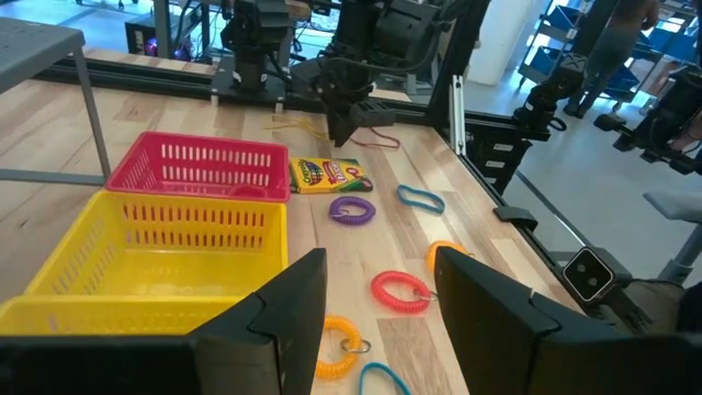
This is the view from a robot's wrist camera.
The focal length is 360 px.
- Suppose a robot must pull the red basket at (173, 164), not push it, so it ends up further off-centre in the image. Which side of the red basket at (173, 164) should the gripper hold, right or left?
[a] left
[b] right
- a
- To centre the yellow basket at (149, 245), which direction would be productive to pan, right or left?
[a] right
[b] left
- b
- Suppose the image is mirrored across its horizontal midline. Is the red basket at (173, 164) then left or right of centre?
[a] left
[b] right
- a
